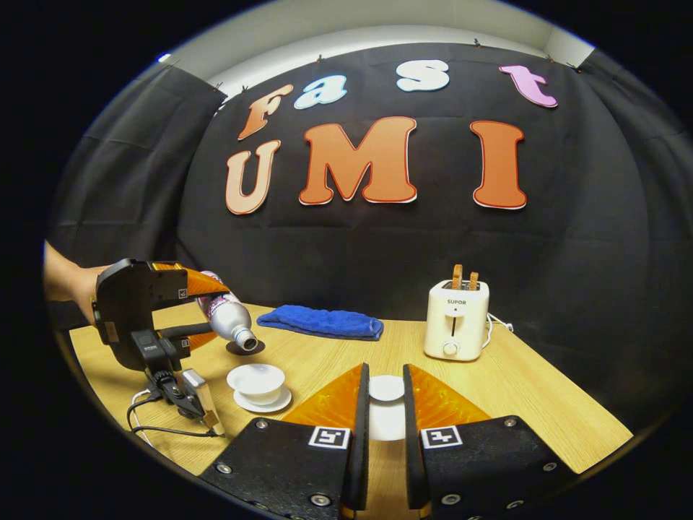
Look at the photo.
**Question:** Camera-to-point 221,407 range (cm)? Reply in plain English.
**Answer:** In camera coordinates, point 221,407 has a depth of 23.6 cm.

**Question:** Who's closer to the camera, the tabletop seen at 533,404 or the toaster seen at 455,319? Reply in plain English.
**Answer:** In the comparison between the tabletop seen at 533,404 and the toaster seen at 455,319, the closer to the camera is the tabletop.

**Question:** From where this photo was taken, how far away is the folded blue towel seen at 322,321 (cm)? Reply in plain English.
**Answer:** The camera is separated from the folded blue towel seen at 322,321 by 63.1 cm.

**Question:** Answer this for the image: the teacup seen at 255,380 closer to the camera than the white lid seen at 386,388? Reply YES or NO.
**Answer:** NO

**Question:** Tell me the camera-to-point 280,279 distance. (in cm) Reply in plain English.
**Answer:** Relative to the camera, point 280,279 sits at a depth of 77.5 cm.

